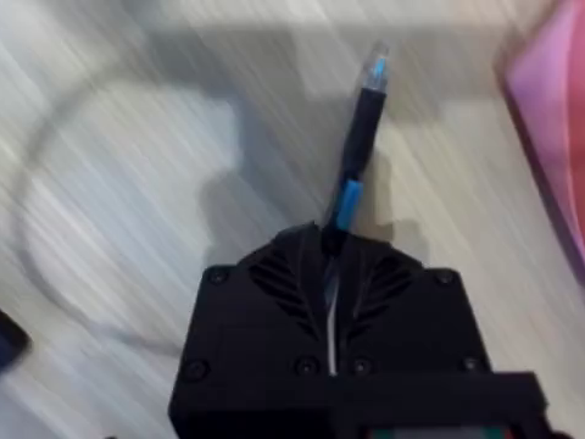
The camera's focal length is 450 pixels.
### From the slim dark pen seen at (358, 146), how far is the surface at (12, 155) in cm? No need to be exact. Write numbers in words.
Fifteen centimetres

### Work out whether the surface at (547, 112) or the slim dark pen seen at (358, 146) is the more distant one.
The slim dark pen seen at (358, 146)

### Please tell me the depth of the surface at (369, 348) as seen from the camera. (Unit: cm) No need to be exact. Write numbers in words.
Twelve centimetres

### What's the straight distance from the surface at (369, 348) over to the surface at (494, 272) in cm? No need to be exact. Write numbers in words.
Twelve centimetres

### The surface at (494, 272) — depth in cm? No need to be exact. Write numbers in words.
Twenty-two centimetres

